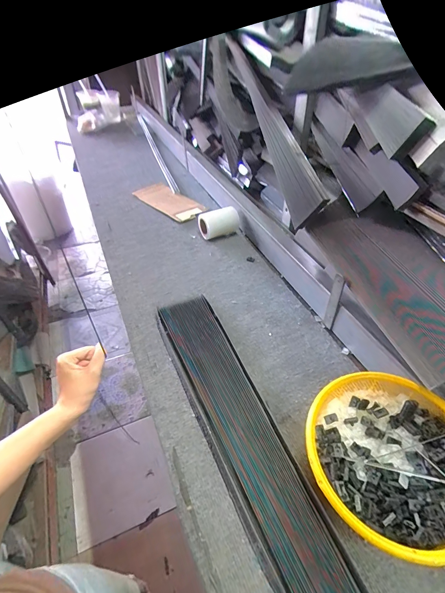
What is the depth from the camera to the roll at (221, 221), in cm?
92.6
